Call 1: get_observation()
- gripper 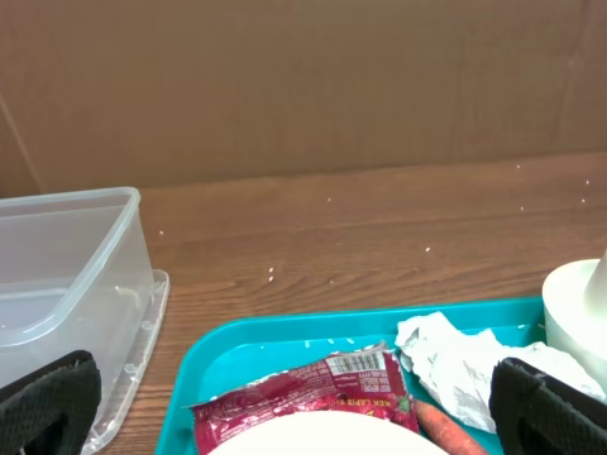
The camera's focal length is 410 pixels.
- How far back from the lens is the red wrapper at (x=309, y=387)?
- 254mm from the camera.
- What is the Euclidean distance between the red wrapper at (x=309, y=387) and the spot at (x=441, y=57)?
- Around 456mm, point to point.
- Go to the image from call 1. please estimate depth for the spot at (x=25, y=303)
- It's roughly 396mm from the lens.
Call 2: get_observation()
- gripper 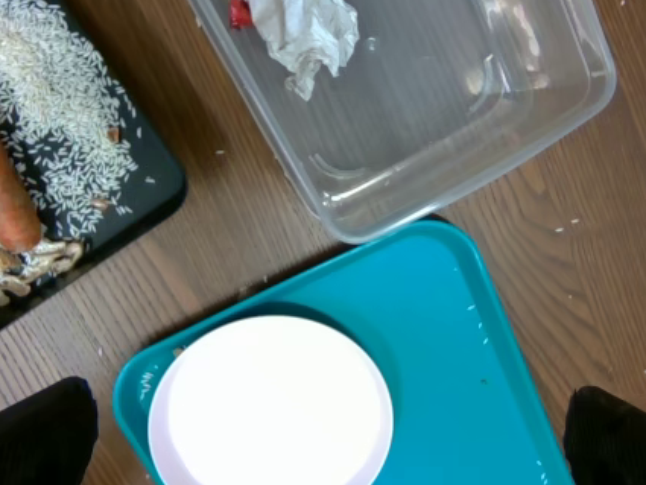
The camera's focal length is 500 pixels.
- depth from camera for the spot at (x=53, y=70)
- Close to 322mm.
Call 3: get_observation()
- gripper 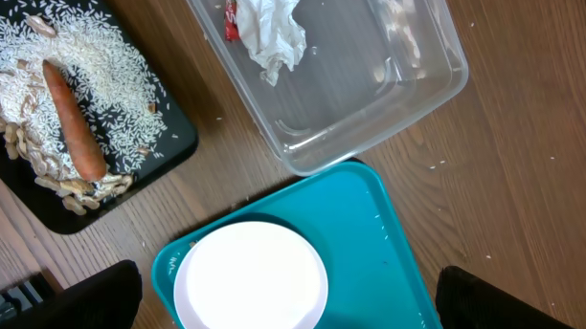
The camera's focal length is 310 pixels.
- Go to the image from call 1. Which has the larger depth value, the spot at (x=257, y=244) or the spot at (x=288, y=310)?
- Probably the spot at (x=257, y=244).
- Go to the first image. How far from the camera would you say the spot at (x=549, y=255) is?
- 395mm, roughly.
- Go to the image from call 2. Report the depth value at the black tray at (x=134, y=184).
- The black tray at (x=134, y=184) sits about 344mm away.
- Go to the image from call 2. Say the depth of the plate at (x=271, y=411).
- I'd say 386mm.
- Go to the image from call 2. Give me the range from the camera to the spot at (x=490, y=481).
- It's 438mm away.
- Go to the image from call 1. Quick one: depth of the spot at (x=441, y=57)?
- It's roughly 530mm from the lens.
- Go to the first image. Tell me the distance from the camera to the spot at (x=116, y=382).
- Close to 301mm.
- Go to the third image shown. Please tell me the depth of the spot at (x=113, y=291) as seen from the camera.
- It's 80mm away.
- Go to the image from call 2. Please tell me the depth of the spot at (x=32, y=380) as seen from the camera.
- 372mm, roughly.
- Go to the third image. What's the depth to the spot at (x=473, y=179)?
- The spot at (x=473, y=179) sits about 414mm away.
